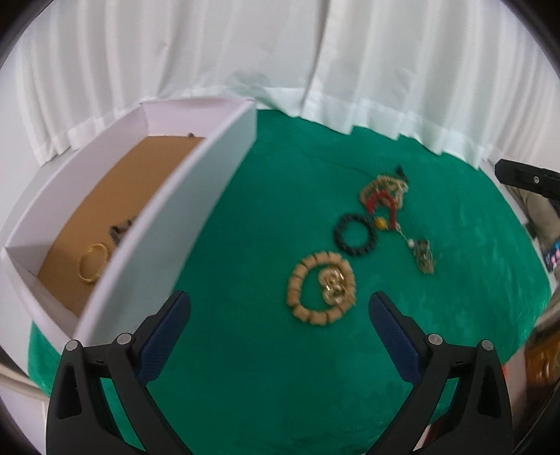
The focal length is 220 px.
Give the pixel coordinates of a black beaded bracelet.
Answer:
[354, 234]

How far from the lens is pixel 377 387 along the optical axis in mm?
167

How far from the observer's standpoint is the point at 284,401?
0.161 metres

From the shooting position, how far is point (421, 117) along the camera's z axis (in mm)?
524

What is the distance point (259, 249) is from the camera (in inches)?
10.96

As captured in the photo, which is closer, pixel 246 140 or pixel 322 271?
pixel 322 271

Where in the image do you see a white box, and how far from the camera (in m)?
(196,195), 0.253 m

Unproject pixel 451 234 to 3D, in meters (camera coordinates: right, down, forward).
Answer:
(0.331, 0.012, 0.322)

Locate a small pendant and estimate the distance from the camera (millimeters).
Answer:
(424, 257), 269 millimeters

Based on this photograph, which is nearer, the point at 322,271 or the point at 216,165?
the point at 322,271

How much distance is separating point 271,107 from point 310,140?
0.615ft

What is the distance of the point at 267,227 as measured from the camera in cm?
30.3

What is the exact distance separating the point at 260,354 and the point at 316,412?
8.6 cm

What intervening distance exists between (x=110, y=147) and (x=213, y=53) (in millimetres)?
354

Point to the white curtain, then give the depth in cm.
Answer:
(280, 62), 45.2 cm

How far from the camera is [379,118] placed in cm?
53.5

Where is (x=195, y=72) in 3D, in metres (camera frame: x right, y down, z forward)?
(-0.229, -0.425, 0.447)

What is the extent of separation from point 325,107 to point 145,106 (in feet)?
1.555

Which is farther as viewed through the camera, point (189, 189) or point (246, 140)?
point (246, 140)

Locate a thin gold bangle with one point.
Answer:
(91, 262)

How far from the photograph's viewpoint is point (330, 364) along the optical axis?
0.618 feet

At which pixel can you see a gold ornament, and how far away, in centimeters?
(334,285), 24.2 centimeters

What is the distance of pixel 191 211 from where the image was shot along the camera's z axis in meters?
0.247
